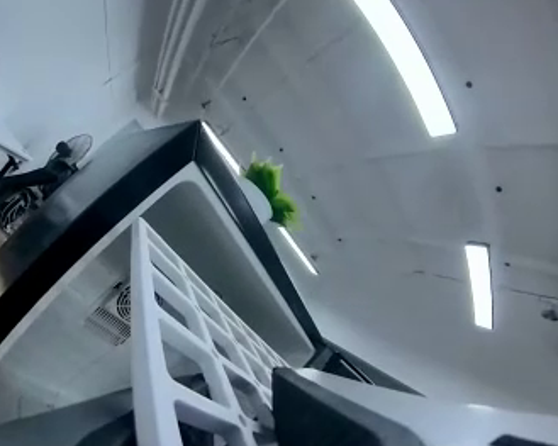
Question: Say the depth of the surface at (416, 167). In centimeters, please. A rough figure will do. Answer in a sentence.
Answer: In camera coordinates, the surface at (416, 167) has a depth of 285 centimeters.

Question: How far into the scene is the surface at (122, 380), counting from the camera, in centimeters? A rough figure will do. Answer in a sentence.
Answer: The surface at (122, 380) is at a depth of 39 centimeters.

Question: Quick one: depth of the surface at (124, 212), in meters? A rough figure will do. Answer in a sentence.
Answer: Looking through the camera, the surface at (124, 212) is about 0.15 meters away.

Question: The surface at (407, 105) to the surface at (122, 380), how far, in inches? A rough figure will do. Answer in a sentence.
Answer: The surface at (407, 105) and the surface at (122, 380) are 119 inches apart.

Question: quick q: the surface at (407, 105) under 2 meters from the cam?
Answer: no

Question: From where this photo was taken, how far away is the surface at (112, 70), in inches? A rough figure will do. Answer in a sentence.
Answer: In this image, the depth of the surface at (112, 70) is roughly 104 inches.

